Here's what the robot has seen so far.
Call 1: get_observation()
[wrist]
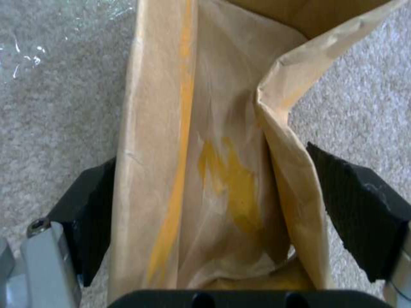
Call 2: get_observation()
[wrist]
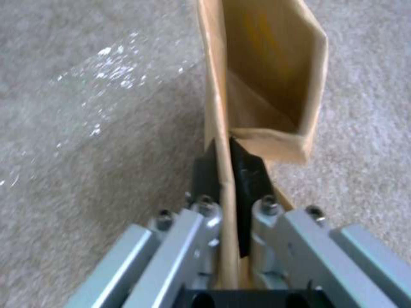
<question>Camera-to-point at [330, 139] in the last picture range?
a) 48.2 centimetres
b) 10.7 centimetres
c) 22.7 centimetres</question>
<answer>c</answer>
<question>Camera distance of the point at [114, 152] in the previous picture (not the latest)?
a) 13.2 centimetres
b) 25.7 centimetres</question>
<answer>a</answer>
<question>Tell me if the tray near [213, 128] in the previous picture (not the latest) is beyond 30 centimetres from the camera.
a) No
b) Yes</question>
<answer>a</answer>
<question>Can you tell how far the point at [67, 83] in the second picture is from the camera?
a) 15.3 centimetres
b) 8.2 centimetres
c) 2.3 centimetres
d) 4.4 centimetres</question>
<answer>a</answer>
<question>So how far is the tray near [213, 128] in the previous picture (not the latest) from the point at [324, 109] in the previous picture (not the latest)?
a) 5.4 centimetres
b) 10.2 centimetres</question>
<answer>b</answer>
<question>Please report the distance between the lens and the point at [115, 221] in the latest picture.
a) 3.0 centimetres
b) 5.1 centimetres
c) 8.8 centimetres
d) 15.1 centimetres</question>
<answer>d</answer>
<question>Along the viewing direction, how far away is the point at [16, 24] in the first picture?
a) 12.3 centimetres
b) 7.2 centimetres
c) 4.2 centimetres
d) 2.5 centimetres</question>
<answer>a</answer>
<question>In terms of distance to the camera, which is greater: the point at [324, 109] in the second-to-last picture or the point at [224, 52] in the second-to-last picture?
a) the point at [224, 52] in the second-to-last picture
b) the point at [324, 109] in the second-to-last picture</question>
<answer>b</answer>
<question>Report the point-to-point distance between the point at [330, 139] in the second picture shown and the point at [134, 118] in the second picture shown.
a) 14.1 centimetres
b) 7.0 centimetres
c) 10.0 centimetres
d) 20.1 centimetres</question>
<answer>d</answer>
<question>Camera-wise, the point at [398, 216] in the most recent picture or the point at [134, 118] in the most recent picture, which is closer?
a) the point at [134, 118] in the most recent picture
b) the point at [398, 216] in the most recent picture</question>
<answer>a</answer>
